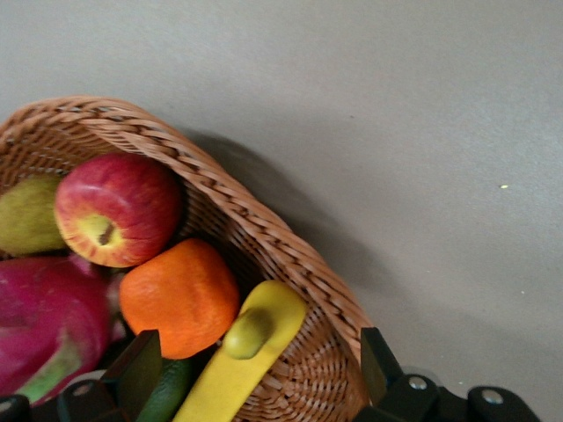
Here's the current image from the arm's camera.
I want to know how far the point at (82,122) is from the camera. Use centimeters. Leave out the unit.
19.8
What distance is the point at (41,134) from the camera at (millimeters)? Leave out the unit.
214
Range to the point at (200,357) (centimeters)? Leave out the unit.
24.9
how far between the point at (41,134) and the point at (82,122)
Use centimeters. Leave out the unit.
4.0
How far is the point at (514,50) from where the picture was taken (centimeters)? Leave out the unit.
18.4
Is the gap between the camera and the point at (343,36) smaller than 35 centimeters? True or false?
True.
